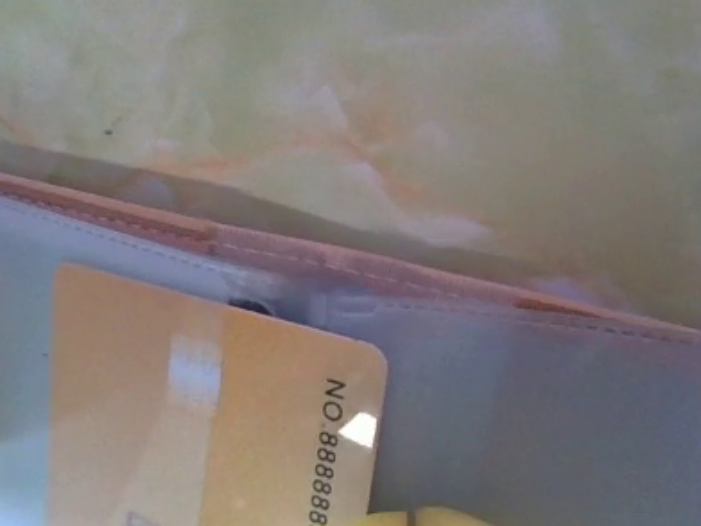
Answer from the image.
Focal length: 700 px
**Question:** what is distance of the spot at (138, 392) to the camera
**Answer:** approx. 11.1 centimeters

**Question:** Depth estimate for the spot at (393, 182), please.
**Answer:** approx. 9.6 centimeters

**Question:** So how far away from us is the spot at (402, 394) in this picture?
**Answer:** approx. 9.7 centimeters

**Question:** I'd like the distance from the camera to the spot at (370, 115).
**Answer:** approx. 9.7 centimeters

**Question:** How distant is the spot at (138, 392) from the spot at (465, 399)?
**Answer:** approx. 5.2 centimeters

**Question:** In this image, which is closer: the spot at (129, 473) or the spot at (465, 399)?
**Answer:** the spot at (465, 399)

